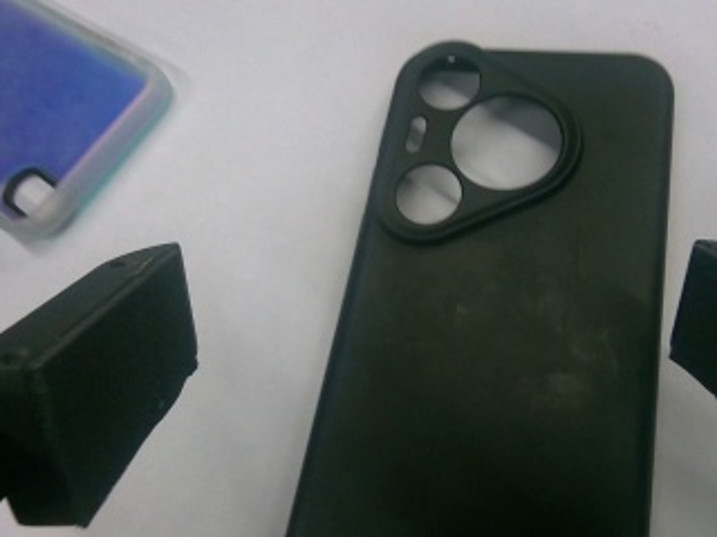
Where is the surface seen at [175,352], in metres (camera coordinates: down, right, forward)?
(0.014, -0.031, 0.087)

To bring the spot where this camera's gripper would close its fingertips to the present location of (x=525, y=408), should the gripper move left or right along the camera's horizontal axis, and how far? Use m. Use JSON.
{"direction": "right", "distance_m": 0.020}

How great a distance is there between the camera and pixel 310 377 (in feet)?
0.436

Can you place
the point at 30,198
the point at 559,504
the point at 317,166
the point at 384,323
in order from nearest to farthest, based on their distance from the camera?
the point at 559,504 < the point at 384,323 < the point at 317,166 < the point at 30,198

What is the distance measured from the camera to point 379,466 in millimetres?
113

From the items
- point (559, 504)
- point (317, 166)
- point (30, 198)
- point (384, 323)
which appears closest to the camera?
point (559, 504)

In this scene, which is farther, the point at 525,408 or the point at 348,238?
the point at 348,238

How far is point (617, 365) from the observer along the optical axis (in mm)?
107

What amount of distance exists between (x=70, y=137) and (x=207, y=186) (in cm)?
6.2

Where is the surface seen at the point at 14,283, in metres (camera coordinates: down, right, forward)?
(0.005, -0.113, 0.170)

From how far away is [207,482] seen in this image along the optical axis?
0.430 ft

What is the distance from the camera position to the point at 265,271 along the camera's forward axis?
147 mm

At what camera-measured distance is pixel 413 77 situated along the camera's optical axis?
147 mm

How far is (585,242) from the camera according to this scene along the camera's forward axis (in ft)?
0.384

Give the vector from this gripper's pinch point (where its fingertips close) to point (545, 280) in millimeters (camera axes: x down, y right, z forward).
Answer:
(-3, 28, 5)

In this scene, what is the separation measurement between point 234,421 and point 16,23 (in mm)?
196

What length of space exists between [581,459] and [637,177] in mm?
71

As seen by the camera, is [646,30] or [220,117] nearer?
[646,30]

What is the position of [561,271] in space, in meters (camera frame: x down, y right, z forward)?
(0.001, 0.050, 0.116)

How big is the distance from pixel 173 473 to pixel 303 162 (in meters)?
0.097

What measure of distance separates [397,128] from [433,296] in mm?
52

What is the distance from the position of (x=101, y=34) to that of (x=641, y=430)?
0.229 m

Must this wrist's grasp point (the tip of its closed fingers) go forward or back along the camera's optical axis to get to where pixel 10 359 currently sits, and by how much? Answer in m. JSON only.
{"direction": "back", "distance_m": 0.052}

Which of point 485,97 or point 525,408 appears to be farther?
point 485,97

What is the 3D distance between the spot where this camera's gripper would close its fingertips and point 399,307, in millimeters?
15

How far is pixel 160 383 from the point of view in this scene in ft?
0.269

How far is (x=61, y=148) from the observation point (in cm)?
18.3
